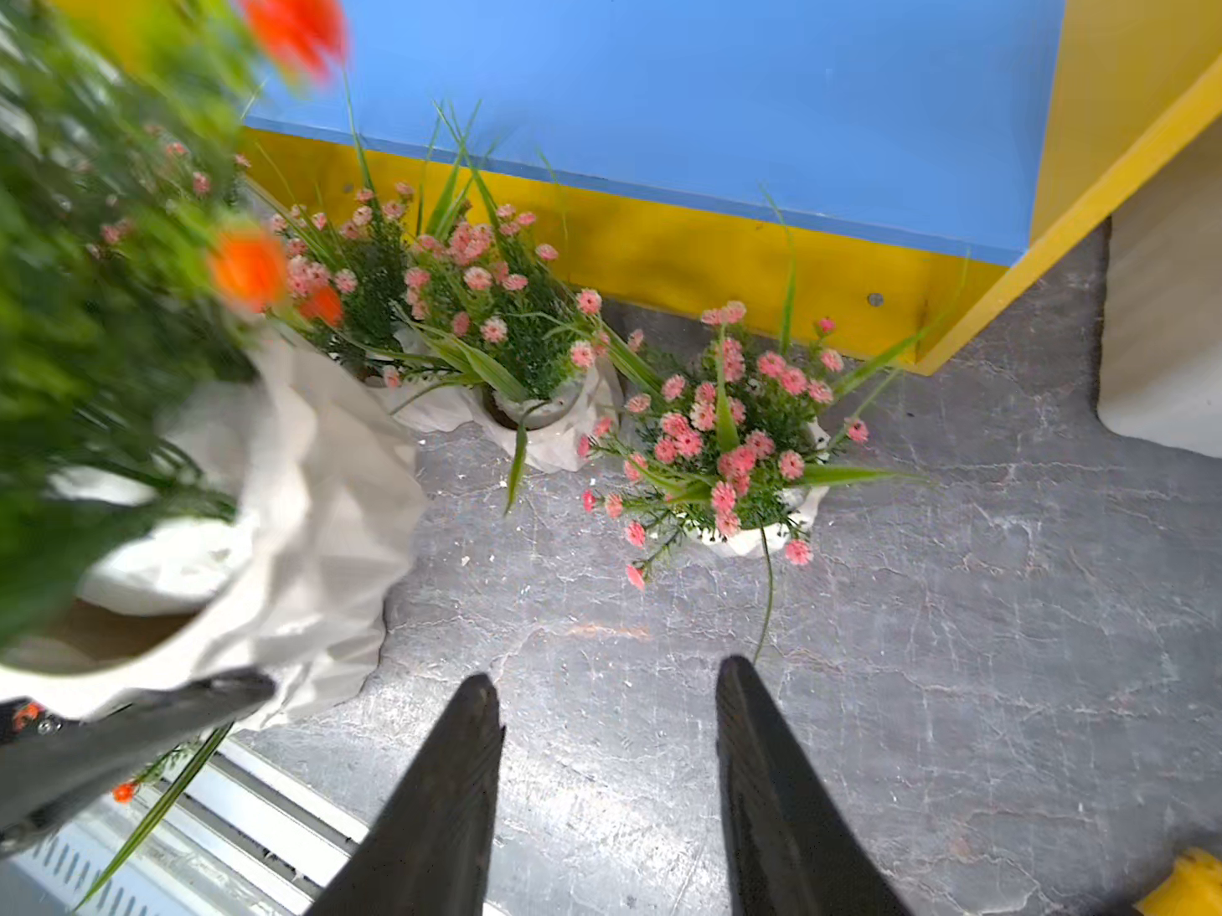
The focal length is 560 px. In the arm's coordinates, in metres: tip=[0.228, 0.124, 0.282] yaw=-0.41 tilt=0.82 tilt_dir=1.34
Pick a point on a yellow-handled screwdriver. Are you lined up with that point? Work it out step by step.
Yellow-handled screwdriver: pixel (1214, 886)
Where the gripper would land if lowered straight down: (677, 641)
Error right in the image ≈ 0.239 m
Error up in the image ≈ -0.091 m
Image right, in the arm's axes = (cos(yaw), sin(yaw)) = (cos(-0.41), sin(-0.41)) = (0.917, -0.399)
Image up, in the arm's axes = (-sin(yaw), cos(yaw)) = (0.399, 0.917)
Move = error right × image right + error up × image up = 0.239 × (0.917, -0.399) + (-0.091) × (0.399, 0.917) = (0.183, -0.179) m
New position = tip + move = (0.228, 0.124) + (0.183, -0.179) = (0.411, -0.055) m
Length of the move = √(0.183² + (-0.179)²) = 0.256 m
Lined up (within 0.02 m)? 0.256 ≥ 0.02, so no
